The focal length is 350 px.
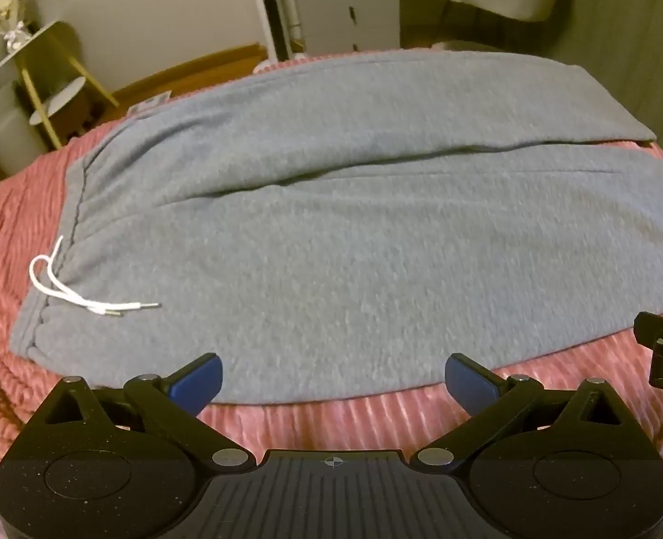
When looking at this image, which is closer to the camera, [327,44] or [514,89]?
[514,89]

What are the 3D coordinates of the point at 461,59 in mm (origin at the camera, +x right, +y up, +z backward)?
(217, 353, -484)

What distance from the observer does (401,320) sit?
304 mm

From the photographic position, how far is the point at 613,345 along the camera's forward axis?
26.8cm

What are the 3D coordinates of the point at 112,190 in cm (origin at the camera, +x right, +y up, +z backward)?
(-28.3, 10.3, -38.3)

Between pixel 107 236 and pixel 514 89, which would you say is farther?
pixel 514 89

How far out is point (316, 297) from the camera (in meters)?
0.314

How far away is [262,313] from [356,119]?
0.893 ft

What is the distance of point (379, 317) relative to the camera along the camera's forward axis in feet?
1.004

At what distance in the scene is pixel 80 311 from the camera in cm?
29.4

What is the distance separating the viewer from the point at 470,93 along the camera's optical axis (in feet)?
1.436

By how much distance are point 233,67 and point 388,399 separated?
1.740 m

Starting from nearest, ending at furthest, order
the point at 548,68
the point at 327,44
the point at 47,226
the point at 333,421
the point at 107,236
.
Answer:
the point at 333,421 → the point at 107,236 → the point at 47,226 → the point at 548,68 → the point at 327,44

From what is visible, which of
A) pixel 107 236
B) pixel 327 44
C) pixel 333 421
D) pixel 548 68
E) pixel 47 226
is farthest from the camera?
pixel 327 44

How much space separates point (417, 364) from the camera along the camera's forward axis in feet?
0.929

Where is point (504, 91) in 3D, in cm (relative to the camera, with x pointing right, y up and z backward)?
(26.3, 27.3, -44.1)

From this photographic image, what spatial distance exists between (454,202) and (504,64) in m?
0.352

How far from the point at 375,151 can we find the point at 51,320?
420mm

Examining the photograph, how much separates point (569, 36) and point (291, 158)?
1515 millimetres

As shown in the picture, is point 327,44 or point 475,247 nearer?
point 475,247

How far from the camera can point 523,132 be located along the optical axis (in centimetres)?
39.9

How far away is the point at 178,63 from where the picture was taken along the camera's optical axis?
1.461m

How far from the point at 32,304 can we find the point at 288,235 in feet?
1.090
